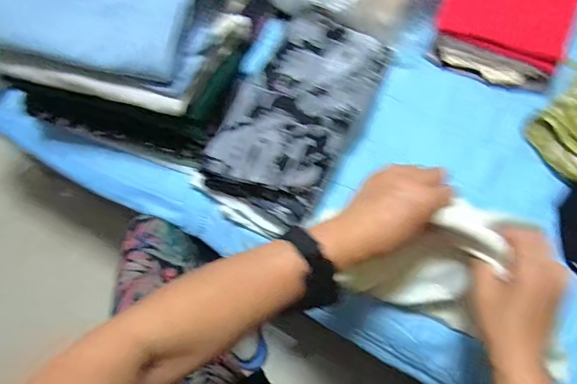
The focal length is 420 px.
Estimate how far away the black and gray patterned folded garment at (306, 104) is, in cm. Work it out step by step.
Edge pixels: (349, 27), (249, 207)
True size ≈ 29.4 cm
Size in the image = √((349 - 249)² + (207 - 27)²) = 206 px
Depth = focal length · true size / size in the image = 420 · 29.4 / 206 = 59.9 cm
